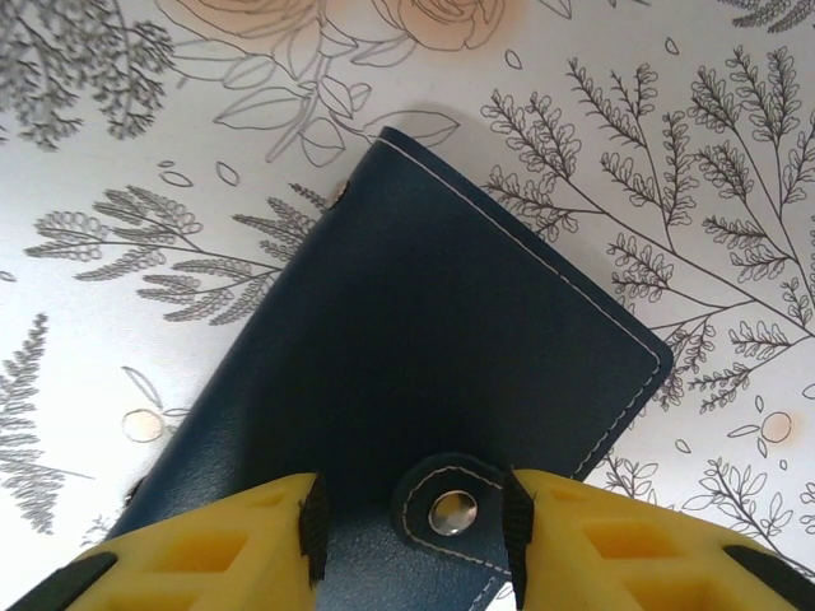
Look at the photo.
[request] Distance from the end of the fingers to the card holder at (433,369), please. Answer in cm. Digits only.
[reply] 2.4
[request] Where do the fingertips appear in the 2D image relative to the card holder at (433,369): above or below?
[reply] below
